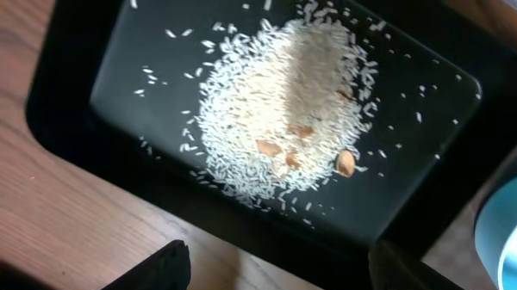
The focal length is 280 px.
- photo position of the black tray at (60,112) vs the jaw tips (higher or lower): higher
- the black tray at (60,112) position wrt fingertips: left 147 millimetres, up 16 millimetres, forward 111 millimetres
